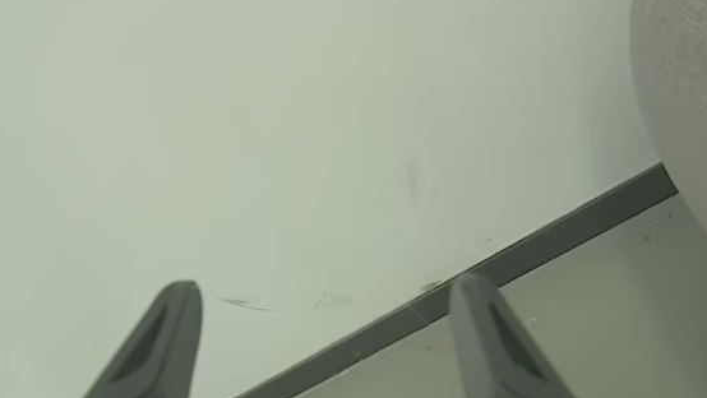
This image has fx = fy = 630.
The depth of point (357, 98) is 58 cm.
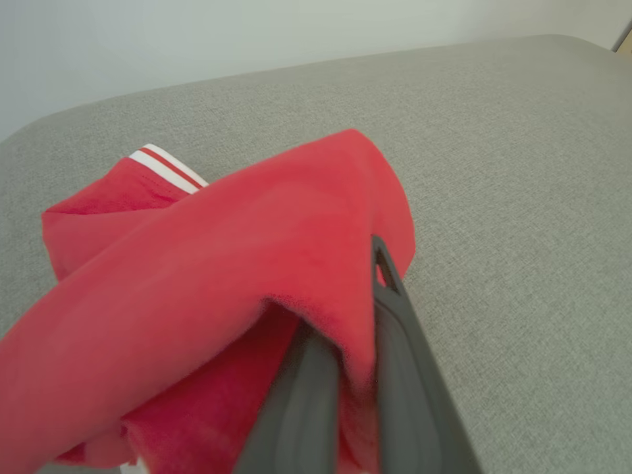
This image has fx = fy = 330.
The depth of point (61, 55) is 38 cm.
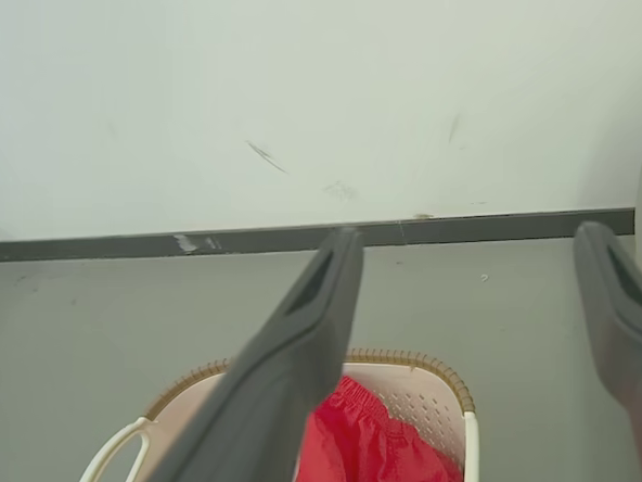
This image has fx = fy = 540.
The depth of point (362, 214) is 74 cm.
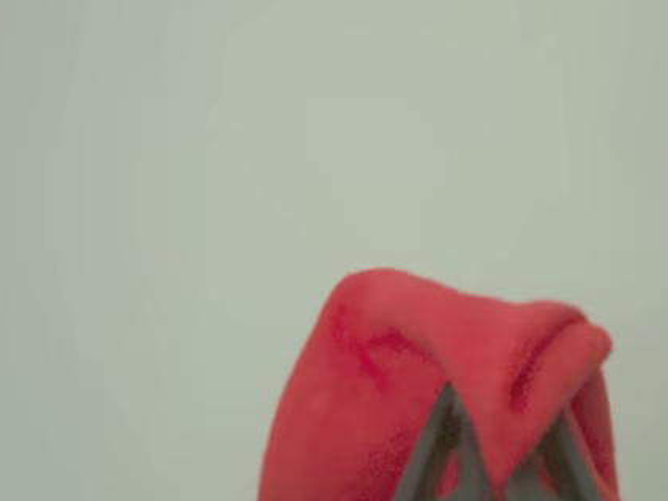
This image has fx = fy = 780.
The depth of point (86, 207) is 39 cm.
